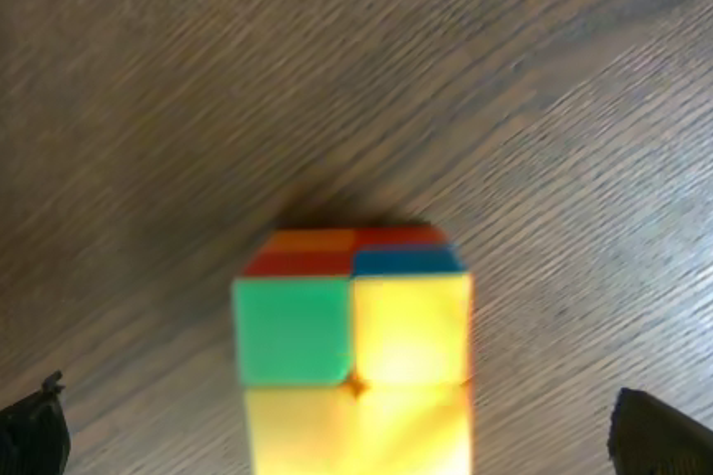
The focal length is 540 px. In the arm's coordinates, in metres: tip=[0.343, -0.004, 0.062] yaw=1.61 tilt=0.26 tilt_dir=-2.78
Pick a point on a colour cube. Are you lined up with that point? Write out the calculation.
Colour cube: at (355, 358)
Going straight down, the gripper lands at: (334, 365)
Offset right in the image: about 0.005 m
Offset up in the image: about 0.002 m
Image right, in the arm's axes = (cos(yaw), sin(yaw)) = (cos(1.61), sin(1.61)) = (-0.039, 0.999)
Image up, in the arm's axes = (-sin(yaw), cos(yaw)) = (-0.999, -0.039)
Move = offset right * image right + offset up * image up = 0.005 * (-0.039, 0.999) + 0.002 * (-0.999, -0.039) = (-0.002, 0.005) m
Goal = tip + move = (0.343, -0.004) + (-0.002, 0.005) = (0.341, 0.001) m
Length of the move = sqrt((-0.002)^2 + 0.005^2) = 0.005 m
Lined up (within 0.02 m)? 0.005 < 0.02, so yes
